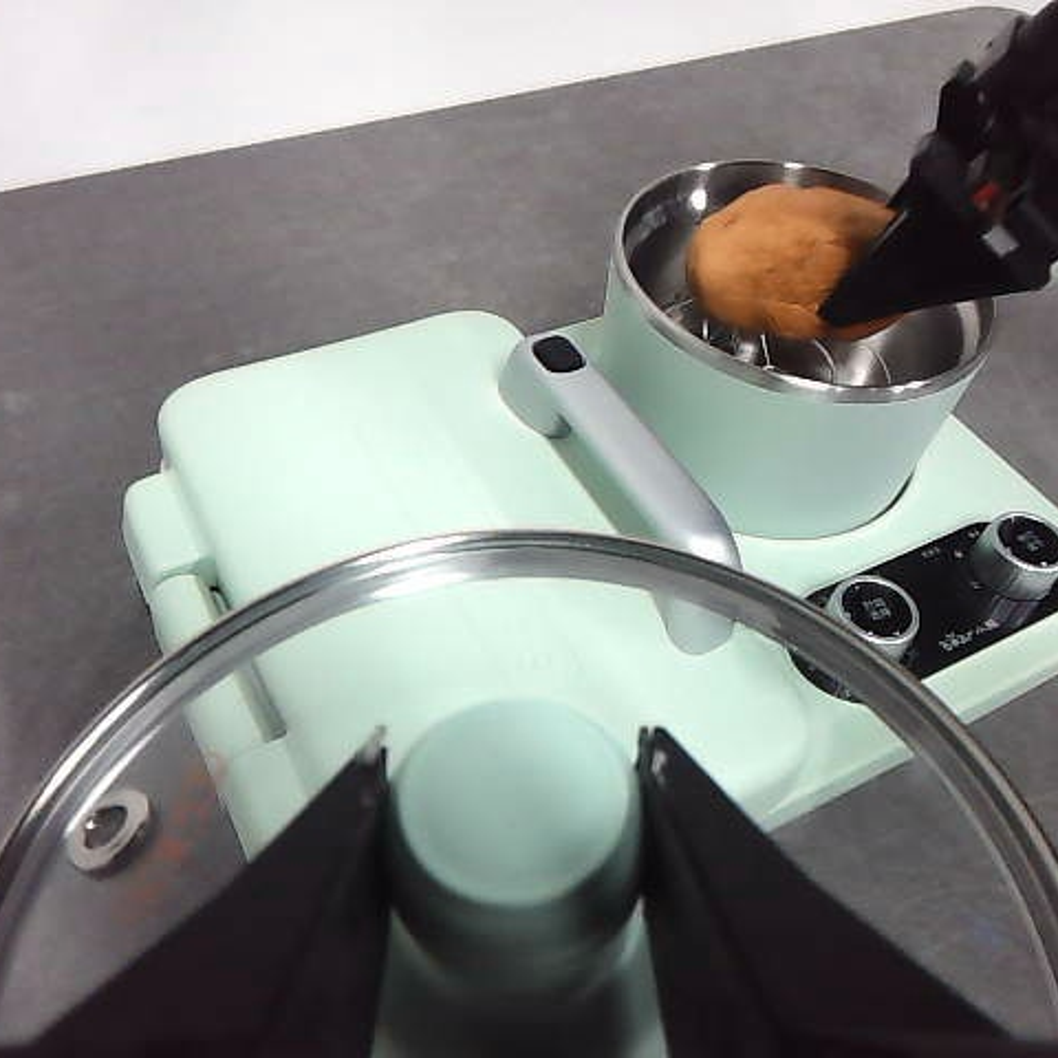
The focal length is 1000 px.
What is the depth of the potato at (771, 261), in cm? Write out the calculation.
Actual size ≈ 6.7 cm
Opposite edges: (686, 260), (851, 263)
Size in pixels = √((851 − 686)² + (263 − 260)²) = 165 px
Distance = focal length × actual size / size in pixels = 1000 × 6.7 / 165 = 40.6 cm
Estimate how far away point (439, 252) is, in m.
0.634
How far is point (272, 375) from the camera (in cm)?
42.0
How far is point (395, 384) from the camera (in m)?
0.424
